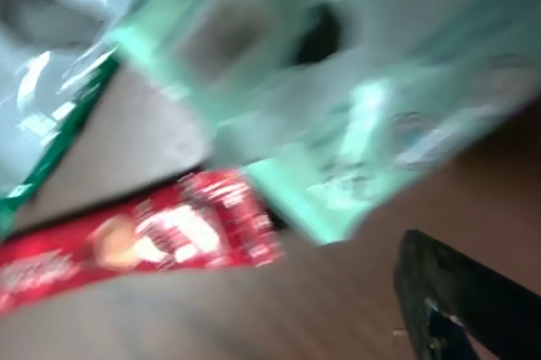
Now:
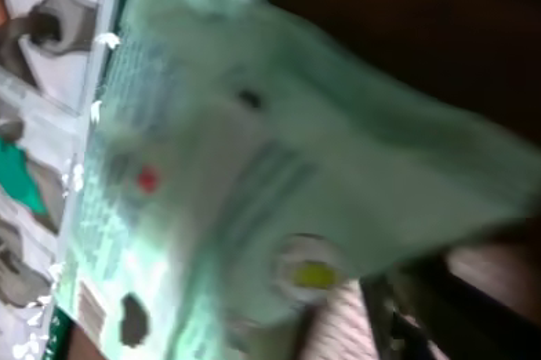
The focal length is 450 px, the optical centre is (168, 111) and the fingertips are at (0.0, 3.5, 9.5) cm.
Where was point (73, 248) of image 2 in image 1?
out of view
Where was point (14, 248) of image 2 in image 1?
out of view
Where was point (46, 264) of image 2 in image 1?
out of view
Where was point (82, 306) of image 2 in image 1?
[207, 28]
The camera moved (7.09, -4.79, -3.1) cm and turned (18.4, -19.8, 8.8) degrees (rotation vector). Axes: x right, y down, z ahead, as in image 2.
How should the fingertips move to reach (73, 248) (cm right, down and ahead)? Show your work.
In image 1: out of view, so can't triangulate
Depth ≈ 13.3 cm
Right of the camera = (x - centre x) * depth / focal length = (73 - 168) * 13.3 / 450 = -2.8 cm
Down from the camera = (y - centre y) * depth / focal length = (248 - 111) * 13.3 / 450 = 4.0 cm
Offset = (right, down, depth) - fingertips = (-2.8, 4.0, 13.3) - (0.0, 3.5, 9.5) = (-2.8, 0.5, 3.8) cm
Between the fingers? no
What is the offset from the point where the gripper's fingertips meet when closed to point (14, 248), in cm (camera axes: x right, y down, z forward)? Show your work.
In image 1: out of view, so can't triangulate
Depth ≈ 17.3 cm
Right of the camera ≈ -6.0 cm
Down from the camera ≈ 5.4 cm
Offset = (right, down, depth) - fingertips = (-6.0, 5.4, 17.3) - (0.0, 3.5, 9.5) = (-6.0, 1.9, 7.8) cm
Between the fingers? no
